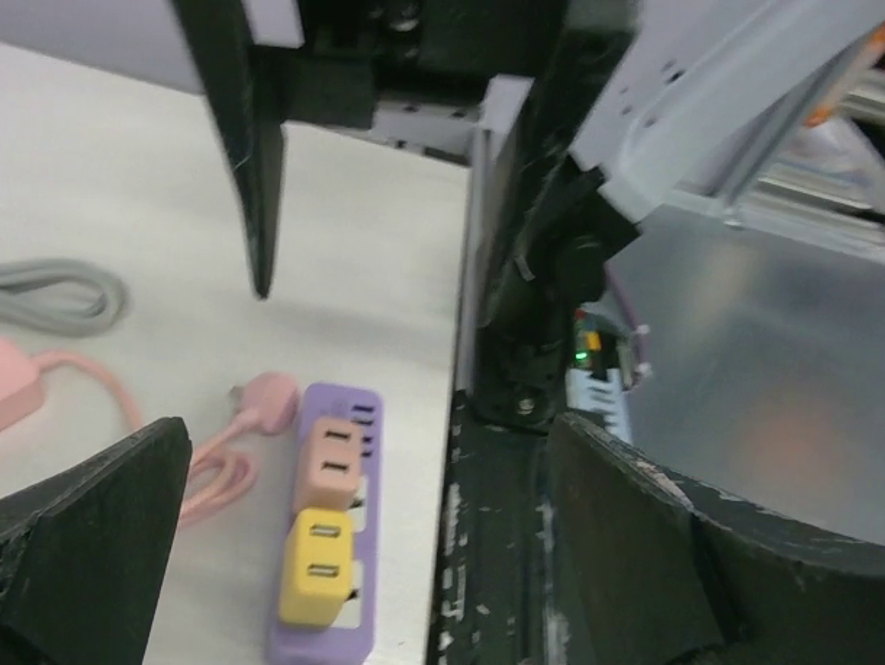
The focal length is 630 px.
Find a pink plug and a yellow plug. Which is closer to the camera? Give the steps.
Pink plug: at (270, 392), depth ≈ 37.6 cm
Yellow plug: at (318, 562), depth ≈ 26.6 cm
Comparison: 26.6 < 37.6
Answer: yellow plug
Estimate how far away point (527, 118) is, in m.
0.206
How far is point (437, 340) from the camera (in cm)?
47.4
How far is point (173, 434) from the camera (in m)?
0.138
